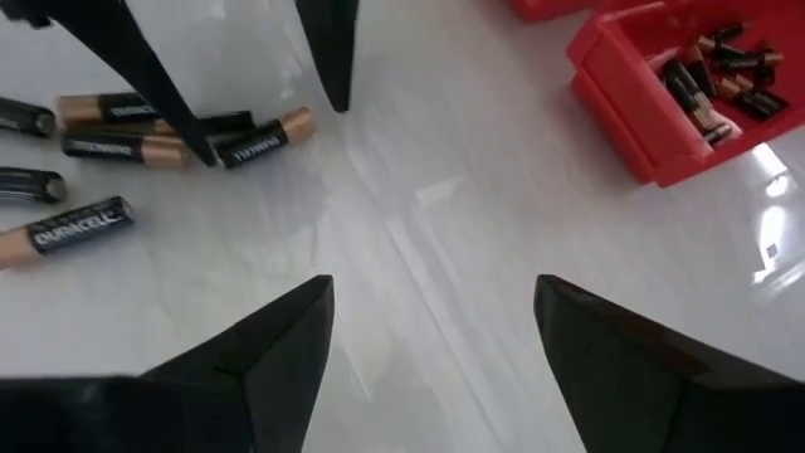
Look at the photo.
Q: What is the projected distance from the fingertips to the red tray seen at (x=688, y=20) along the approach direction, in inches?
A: 7.7
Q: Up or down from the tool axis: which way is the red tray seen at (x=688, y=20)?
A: up
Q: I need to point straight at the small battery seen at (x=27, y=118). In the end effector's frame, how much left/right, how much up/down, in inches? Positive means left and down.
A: (6.8, -1.4)
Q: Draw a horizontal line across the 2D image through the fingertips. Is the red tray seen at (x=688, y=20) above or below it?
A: above
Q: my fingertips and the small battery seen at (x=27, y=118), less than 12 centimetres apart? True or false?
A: false
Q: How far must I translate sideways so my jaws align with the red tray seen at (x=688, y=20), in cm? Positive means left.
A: -17.4
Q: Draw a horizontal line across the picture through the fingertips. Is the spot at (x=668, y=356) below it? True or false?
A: true
